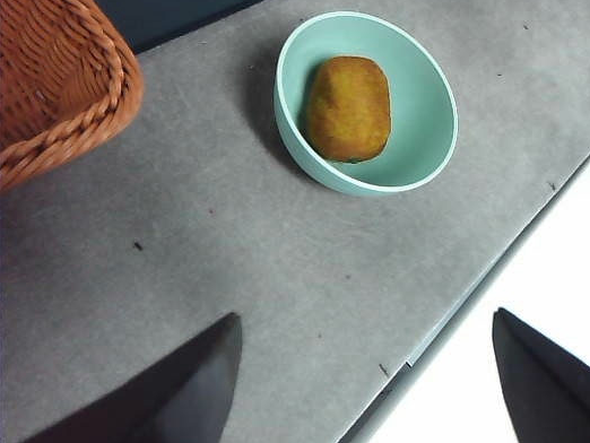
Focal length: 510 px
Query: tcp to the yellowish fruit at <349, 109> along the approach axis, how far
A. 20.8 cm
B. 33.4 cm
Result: A
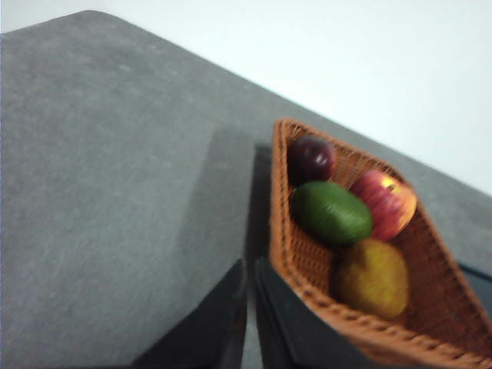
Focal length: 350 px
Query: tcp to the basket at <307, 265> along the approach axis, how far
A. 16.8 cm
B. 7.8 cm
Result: A
